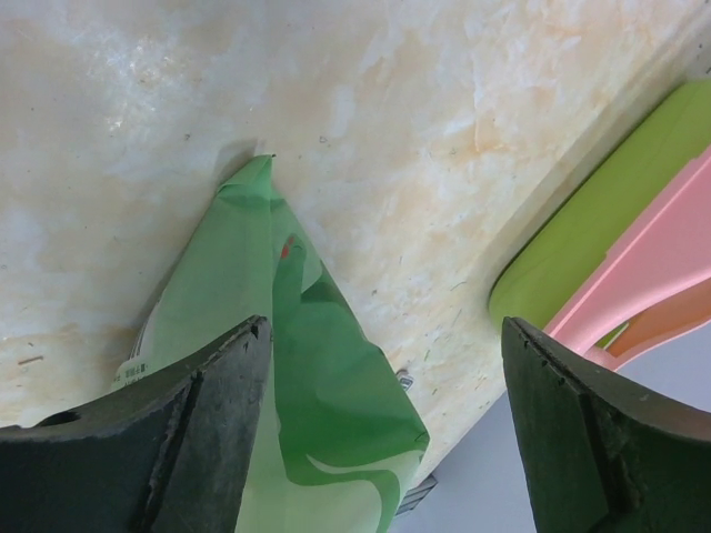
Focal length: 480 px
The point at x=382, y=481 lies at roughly 17.7 cm from the camera.
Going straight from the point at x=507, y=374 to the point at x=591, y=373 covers 4.8 cm.
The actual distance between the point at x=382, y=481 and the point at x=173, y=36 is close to 17.3 cm.
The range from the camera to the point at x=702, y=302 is 53.9 cm.
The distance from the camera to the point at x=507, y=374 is 14.1 cm.
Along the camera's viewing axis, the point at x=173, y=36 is 16.5 cm out.
